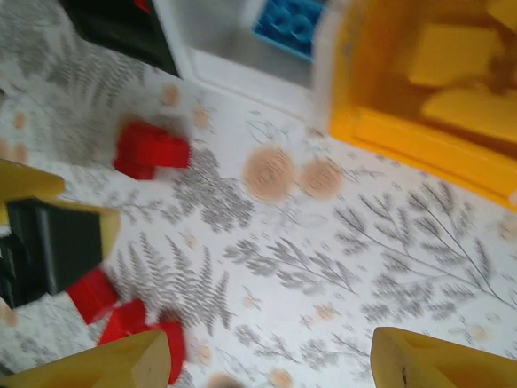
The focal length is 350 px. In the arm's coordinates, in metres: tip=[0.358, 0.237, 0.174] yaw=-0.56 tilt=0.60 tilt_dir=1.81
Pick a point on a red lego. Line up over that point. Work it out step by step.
Red lego: at (92, 295)
Spot straight below the gripper: (369, 256)
Gap right in the picture ≈ -0.255 m
Gap up in the picture ≈ -0.048 m
Picture right, in the arm's axes = (cos(yaw), sin(yaw)) = (cos(-0.56), sin(-0.56)) = (0.847, -0.531)
Picture up, in the arm's axes = (-sin(yaw), cos(yaw)) = (0.531, 0.847)
Move = gap right * picture right + gap up * picture up = -0.255 * (0.847, -0.531) + (-0.048) * (0.531, 0.847) = (-0.241, 0.095) m
Target = tip + move = (0.358, 0.237) + (-0.241, 0.095) = (0.117, 0.332) m
Length of the move = sqrt((-0.241)^2 + 0.095^2) = 0.259 m
Lined up to begin with (within 0.02 m)? 0.259 >= 0.02, so no
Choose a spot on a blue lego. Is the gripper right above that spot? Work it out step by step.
Blue lego: at (285, 24)
Spot straight below the gripper: (369, 256)
Gap right in the picture ≈ -0.048 m
Gap up in the picture ≈ 0.156 m
Picture right, in the arm's axes = (cos(yaw), sin(yaw)) = (cos(-0.56), sin(-0.56)) = (0.847, -0.531)
Picture up, in the arm's axes = (-sin(yaw), cos(yaw)) = (0.531, 0.847)
Move = gap right * picture right + gap up * picture up = -0.048 * (0.847, -0.531) + 0.156 * (0.531, 0.847) = (0.042, 0.158) m
Target = tip + move = (0.358, 0.237) + (0.042, 0.158) = (0.400, 0.395) m
Length of the move = sqrt(0.042^2 + 0.158^2) = 0.163 m
Lined up (within 0.02 m)? 0.163 >= 0.02, so no
